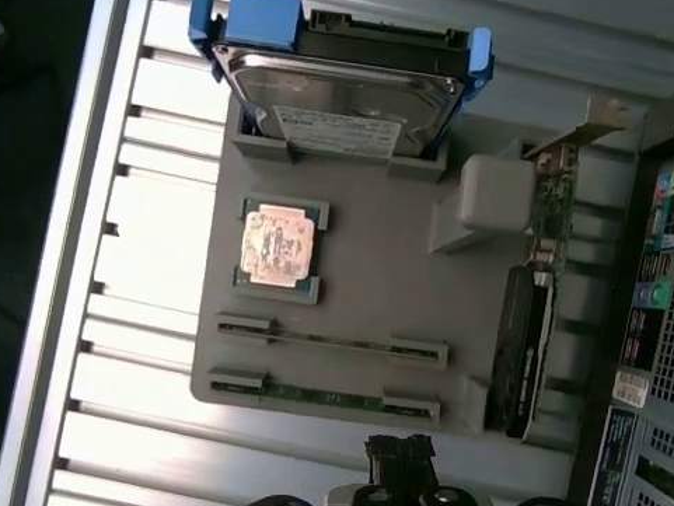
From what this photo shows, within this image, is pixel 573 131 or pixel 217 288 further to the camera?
pixel 217 288

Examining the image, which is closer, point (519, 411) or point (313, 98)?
point (313, 98)

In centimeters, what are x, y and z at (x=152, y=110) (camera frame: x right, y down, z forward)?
(-12.2, -9.4, 37.7)

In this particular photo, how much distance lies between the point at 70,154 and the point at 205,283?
126 millimetres

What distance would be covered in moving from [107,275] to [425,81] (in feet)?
0.836

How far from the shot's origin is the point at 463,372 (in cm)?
34.7

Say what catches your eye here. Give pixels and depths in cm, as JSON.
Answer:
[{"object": "silver hard drive", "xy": [342, 86], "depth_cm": 22.9}, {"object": "square CPU chip", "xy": [280, 245], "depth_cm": 34.4}, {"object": "upright expansion card", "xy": [527, 352], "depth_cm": 27.9}]

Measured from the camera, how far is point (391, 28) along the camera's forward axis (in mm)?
214

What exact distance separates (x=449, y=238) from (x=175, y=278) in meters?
0.183

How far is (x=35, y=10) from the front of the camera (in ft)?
3.985

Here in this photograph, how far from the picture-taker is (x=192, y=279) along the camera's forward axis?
36.7cm

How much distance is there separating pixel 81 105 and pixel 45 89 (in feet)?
3.135

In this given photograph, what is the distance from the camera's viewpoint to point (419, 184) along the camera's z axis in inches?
14.02

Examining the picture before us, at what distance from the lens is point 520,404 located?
0.278m

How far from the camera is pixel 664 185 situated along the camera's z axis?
1.095 ft

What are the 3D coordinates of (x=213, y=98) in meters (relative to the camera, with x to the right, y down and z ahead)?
(-0.081, -0.101, 0.372)

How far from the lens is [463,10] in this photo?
376mm

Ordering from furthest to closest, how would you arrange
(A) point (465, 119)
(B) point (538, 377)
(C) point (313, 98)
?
(A) point (465, 119) → (B) point (538, 377) → (C) point (313, 98)
